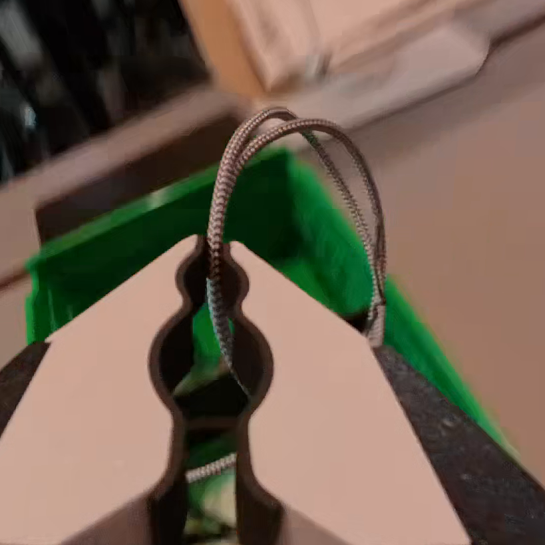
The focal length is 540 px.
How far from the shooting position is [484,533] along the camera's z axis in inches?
2.68

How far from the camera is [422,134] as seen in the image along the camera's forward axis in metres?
0.525

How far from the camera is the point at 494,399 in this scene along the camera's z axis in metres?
0.353

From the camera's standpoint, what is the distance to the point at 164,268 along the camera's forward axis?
11.7cm

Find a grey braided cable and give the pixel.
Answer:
(220, 199)

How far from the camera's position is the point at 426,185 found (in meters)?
0.482

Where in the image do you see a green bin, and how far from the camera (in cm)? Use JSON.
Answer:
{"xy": [319, 215], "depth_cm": 36.6}

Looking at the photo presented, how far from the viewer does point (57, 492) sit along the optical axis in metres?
0.066

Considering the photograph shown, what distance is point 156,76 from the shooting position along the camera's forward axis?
210.8cm
